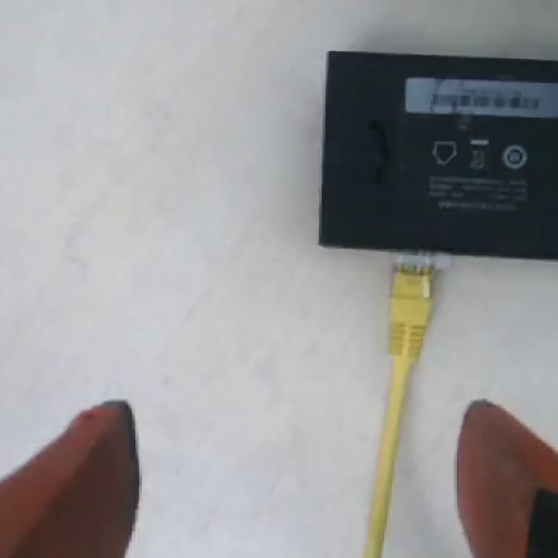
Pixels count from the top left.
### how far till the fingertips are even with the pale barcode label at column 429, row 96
6.5cm

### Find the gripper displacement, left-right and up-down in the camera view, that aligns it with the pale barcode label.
Right 3.3cm, then up 5.9cm

